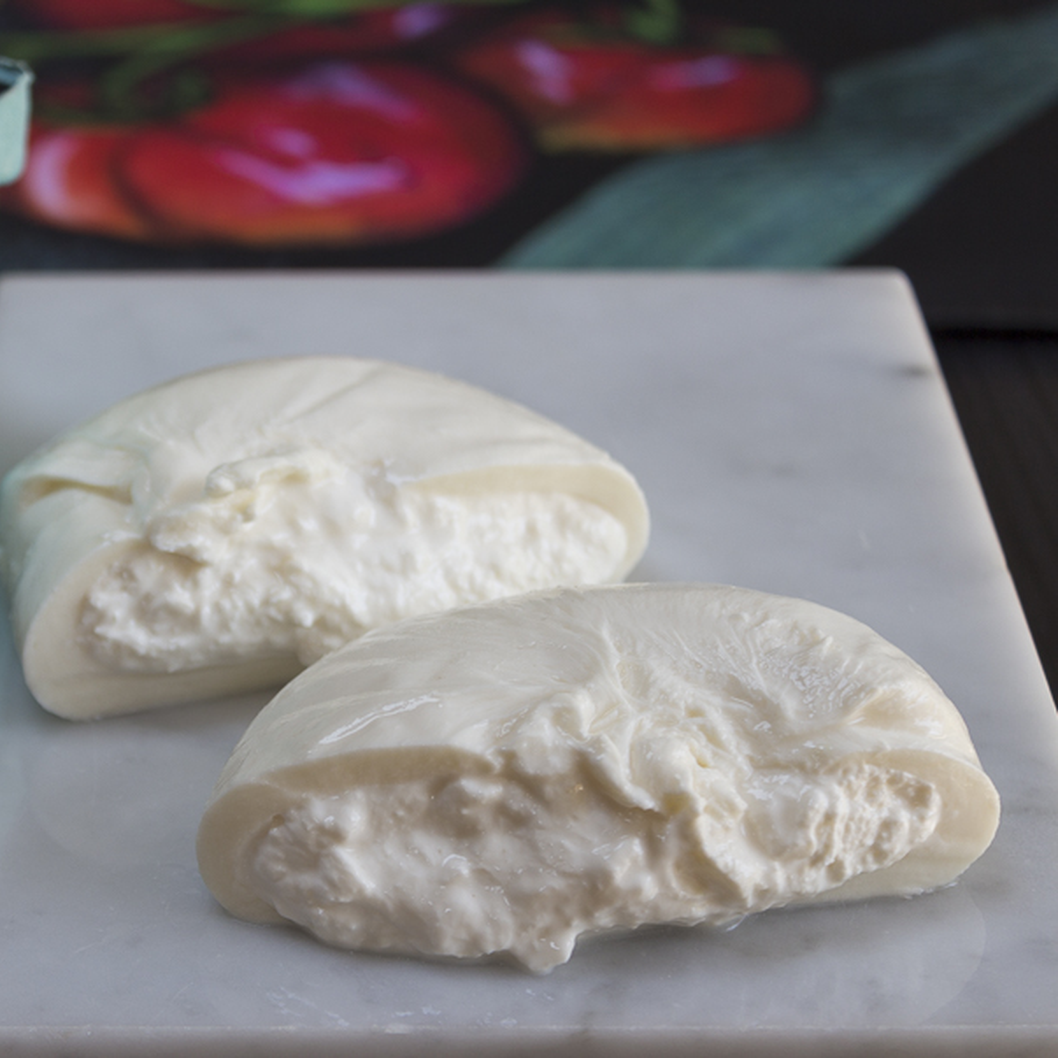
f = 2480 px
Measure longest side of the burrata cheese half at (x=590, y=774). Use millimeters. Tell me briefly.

The physical length of the burrata cheese half at (x=590, y=774) comes to roughly 103 mm.

